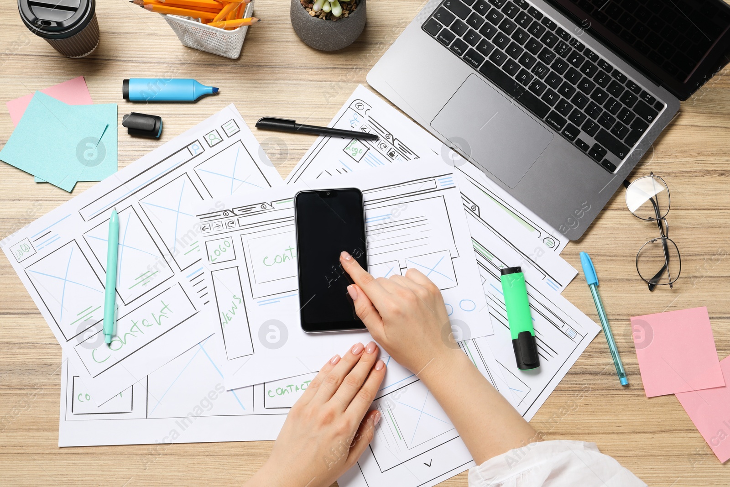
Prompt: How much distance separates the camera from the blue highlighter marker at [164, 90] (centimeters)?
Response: 58.1 cm.

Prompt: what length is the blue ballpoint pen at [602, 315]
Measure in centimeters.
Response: 15.1 cm.

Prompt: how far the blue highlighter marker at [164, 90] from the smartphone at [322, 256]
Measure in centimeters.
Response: 24.9 cm.

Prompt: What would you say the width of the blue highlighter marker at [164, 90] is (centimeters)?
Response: 2.3 cm.

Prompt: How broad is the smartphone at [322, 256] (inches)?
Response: 2.9 in.

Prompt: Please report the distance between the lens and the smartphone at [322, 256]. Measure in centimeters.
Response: 57.5 cm.

